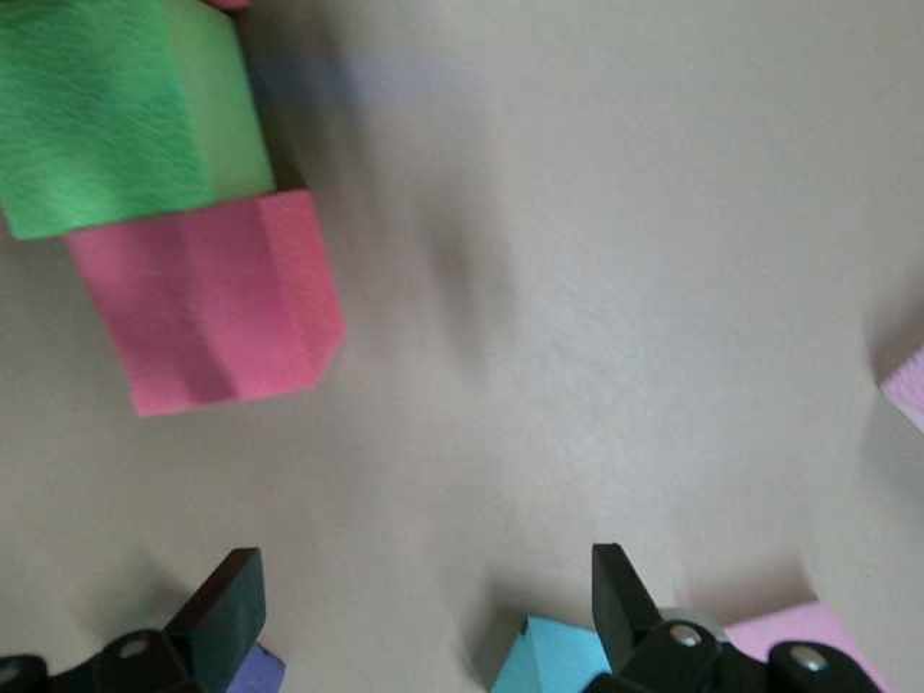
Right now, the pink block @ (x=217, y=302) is 0.096 m from the gripper tips.
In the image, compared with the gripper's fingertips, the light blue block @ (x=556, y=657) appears lower.
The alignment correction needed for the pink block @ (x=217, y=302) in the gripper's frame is 0.062 m to the left and 0.073 m up.
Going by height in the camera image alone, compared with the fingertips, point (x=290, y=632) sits lower.
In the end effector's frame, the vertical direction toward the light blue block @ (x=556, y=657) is down.
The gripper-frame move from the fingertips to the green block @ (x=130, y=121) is 0.077 m to the left, 0.121 m up and 0.004 m back.
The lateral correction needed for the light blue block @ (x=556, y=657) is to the right.
